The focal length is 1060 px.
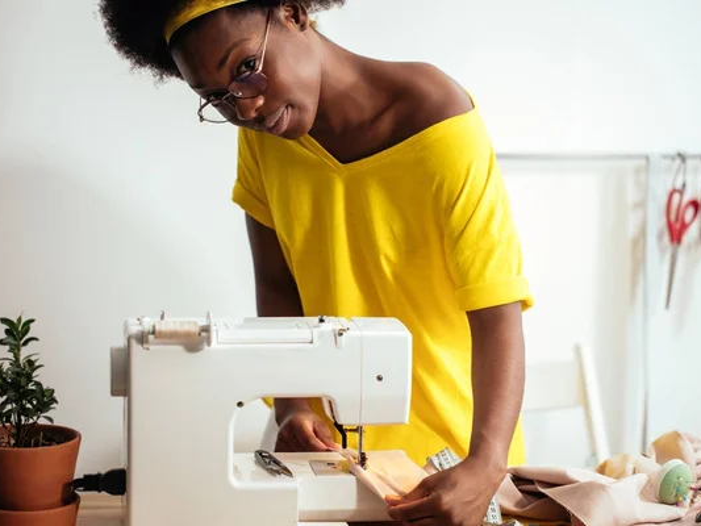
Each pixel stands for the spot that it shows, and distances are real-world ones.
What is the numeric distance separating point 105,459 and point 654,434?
1183 mm

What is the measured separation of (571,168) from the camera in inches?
90.8

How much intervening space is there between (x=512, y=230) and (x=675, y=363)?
3.70ft

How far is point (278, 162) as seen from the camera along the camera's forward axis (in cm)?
156

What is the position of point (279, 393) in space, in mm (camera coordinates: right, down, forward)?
(-81, 149, 1213)

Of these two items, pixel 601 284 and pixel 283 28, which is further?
pixel 601 284

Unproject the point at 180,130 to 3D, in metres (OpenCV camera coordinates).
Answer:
(-0.34, -0.27, 2.14)

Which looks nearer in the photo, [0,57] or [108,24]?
[108,24]

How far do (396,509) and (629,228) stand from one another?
4.25 feet

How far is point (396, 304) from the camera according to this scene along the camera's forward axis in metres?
1.52

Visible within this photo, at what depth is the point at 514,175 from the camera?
229 centimetres

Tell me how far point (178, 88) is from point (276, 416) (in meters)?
0.81

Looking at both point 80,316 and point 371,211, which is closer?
point 371,211

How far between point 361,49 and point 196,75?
3.15 ft

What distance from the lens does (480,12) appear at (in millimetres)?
2243

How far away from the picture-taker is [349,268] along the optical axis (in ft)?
5.04

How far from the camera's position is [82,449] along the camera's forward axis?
2.15m

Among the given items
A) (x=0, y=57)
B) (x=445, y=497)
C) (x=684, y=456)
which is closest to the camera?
(x=445, y=497)

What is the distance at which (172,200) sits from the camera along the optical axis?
7.05ft

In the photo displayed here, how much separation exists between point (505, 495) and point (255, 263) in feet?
1.86

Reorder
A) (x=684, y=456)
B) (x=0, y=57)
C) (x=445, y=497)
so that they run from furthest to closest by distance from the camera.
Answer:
1. (x=0, y=57)
2. (x=684, y=456)
3. (x=445, y=497)

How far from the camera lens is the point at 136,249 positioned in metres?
2.14

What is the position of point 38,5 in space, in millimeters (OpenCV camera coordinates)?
(-607, -500, 2071)
